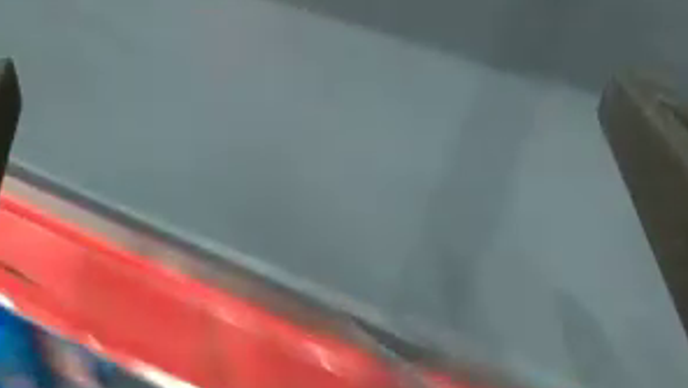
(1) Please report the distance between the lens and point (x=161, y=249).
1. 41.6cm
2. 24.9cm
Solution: 2.
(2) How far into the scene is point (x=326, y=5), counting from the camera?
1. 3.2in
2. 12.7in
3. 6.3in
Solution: 2.
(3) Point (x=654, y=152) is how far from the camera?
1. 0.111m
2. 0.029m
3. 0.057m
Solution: 1.
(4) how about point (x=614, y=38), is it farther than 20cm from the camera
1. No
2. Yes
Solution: 2.
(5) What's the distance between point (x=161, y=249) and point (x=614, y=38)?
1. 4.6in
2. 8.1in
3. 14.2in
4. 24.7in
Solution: 2.
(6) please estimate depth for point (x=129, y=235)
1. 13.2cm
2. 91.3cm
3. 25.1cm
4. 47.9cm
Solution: 3.
